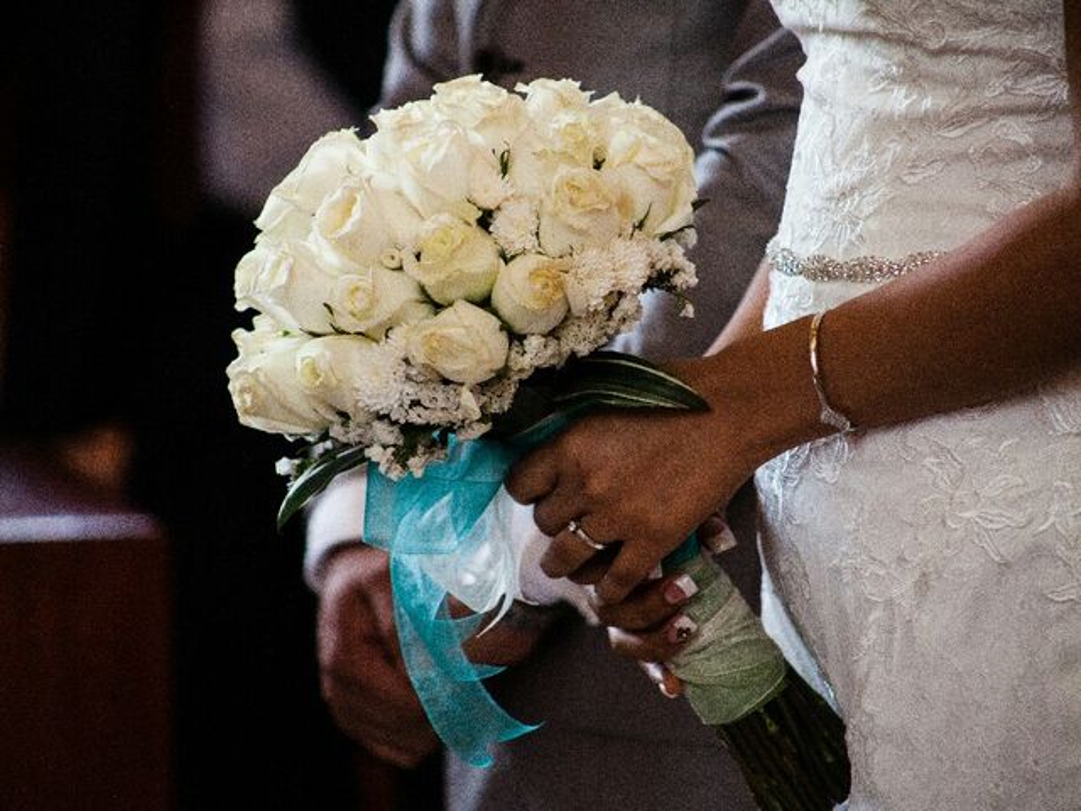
- the silver bracelet near 818,386 major axis length: 0.06 m
- depth to the turquoise ribbon near 424,602: 1.30 m
- range the turquoise ribbon near 424,602 to the silver bracelet near 818,386: 0.28 m
